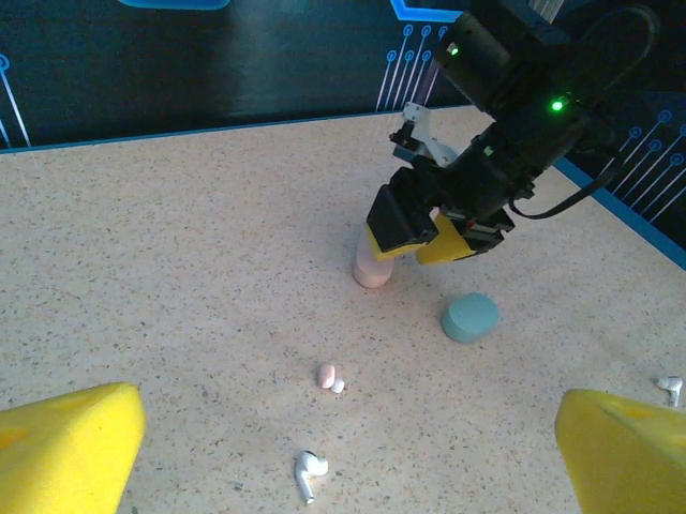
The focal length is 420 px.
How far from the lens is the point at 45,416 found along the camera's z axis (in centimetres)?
7.3

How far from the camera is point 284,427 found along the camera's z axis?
31.9cm

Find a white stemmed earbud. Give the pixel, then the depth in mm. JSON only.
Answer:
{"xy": [309, 471], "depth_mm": 293}

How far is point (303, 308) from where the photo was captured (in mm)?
398

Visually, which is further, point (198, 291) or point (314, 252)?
point (314, 252)

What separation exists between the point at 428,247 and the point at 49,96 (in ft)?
1.474

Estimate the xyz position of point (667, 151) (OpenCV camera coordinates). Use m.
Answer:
(0.490, -0.159, 0.623)

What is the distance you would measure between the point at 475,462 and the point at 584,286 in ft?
0.954

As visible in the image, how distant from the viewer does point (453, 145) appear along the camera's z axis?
68.1 centimetres

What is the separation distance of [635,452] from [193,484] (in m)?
0.287

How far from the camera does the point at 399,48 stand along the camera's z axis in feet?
2.147

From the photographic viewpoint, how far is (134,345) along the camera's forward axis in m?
0.337

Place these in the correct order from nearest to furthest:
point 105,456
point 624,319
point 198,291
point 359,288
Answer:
1. point 105,456
2. point 198,291
3. point 359,288
4. point 624,319

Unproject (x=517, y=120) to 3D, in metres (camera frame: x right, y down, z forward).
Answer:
(0.127, -0.099, 0.303)

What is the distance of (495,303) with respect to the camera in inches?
16.60

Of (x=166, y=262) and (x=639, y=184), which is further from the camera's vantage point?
(x=639, y=184)

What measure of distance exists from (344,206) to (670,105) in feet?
1.688

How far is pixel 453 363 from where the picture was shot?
0.393 meters
